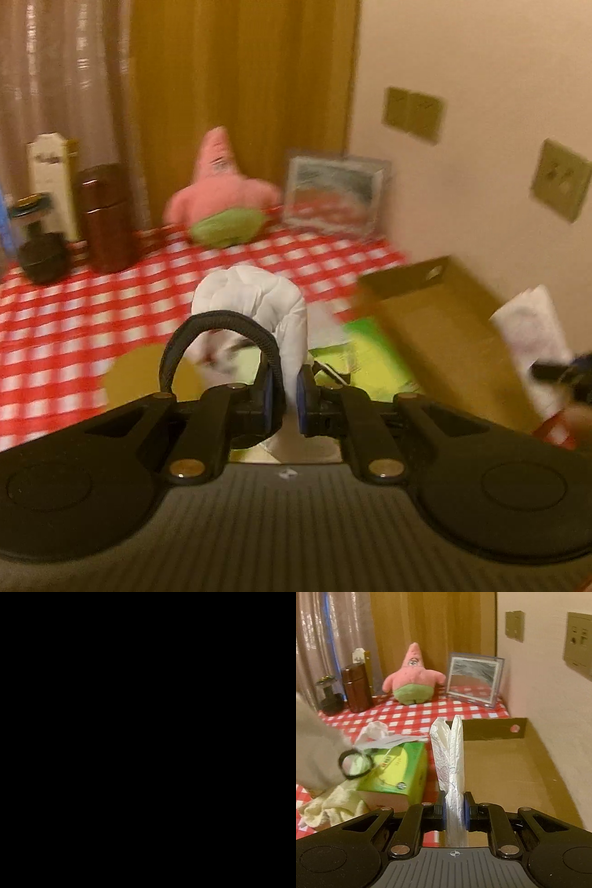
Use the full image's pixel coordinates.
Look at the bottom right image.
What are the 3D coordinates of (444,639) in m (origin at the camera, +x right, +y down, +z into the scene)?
(-0.004, -0.408, 0.678)

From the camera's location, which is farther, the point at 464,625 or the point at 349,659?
the point at 349,659

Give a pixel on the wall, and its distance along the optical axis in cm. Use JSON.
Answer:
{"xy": [567, 691], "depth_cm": 24.5}

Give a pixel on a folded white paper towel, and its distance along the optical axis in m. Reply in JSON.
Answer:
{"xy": [453, 758], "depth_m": 0.132}

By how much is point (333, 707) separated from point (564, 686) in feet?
2.670

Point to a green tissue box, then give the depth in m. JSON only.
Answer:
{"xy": [398, 768], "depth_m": 0.308}

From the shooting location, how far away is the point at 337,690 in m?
0.727

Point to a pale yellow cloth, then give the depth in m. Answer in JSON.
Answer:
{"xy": [330, 808], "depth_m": 0.289}

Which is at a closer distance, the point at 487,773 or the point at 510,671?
the point at 487,773

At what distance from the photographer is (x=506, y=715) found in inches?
22.45

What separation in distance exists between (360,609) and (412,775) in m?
1.644

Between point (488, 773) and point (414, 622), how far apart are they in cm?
63.7

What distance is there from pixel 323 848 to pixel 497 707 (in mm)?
633

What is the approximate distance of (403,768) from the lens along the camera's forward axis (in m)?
0.308

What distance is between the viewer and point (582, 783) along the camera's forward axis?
0.700 feet

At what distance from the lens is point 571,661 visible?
215mm

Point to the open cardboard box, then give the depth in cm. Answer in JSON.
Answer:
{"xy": [518, 758], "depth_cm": 41.0}

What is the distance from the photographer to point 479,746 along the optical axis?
0.457m

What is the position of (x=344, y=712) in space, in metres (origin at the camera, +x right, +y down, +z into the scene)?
(-0.434, -0.125, 0.727)

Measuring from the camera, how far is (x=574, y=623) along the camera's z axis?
17.9 cm

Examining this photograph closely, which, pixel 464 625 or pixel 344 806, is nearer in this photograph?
pixel 344 806

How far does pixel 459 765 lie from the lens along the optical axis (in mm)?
130

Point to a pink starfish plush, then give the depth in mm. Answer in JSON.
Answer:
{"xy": [413, 678], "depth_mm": 632}
